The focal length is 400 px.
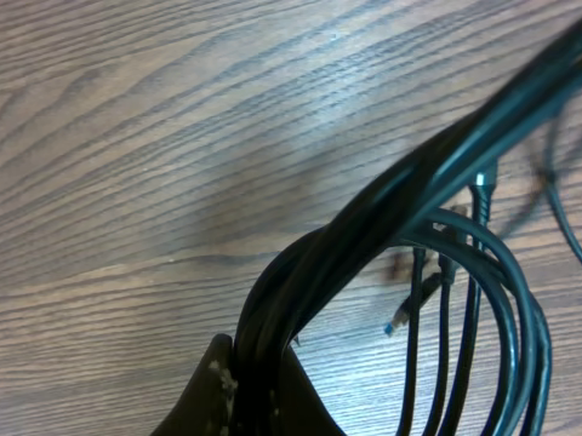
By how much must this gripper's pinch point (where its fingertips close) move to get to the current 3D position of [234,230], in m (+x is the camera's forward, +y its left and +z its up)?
(0.146, 0.026, 0.026)

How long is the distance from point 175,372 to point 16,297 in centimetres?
11.7

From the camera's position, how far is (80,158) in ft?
0.761

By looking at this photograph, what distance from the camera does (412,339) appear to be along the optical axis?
0.815ft

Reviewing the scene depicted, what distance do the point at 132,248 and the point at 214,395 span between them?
0.198 m

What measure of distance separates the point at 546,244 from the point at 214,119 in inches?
8.31

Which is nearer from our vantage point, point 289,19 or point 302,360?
point 289,19

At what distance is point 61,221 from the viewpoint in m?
0.238

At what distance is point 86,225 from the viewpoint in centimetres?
23.9

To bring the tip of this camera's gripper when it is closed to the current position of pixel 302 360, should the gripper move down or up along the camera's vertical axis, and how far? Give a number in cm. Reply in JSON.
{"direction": "down", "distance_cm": 5.8}

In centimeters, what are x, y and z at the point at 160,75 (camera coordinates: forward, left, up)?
(22.5, 7.7, 8.4)

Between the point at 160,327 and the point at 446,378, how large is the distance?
7.35 inches

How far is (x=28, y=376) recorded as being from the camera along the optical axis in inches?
10.05

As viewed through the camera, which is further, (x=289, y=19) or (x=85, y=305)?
(x=85, y=305)

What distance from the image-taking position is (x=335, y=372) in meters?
0.258

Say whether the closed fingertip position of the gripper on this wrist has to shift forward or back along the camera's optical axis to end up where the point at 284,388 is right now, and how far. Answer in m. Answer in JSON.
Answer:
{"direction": "back", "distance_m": 0.026}

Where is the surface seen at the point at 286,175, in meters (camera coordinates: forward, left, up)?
(0.236, 0.003, 0.026)

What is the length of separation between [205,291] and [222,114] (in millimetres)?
110

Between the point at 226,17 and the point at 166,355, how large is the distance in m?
0.213

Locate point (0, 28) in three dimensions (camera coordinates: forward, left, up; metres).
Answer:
(0.219, 0.172, 0.113)

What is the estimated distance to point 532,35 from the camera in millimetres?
226

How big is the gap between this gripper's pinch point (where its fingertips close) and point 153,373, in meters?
0.195

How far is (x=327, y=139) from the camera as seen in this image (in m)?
0.233

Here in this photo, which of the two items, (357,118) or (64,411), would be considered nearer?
(357,118)

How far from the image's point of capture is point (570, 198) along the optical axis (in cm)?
24.1
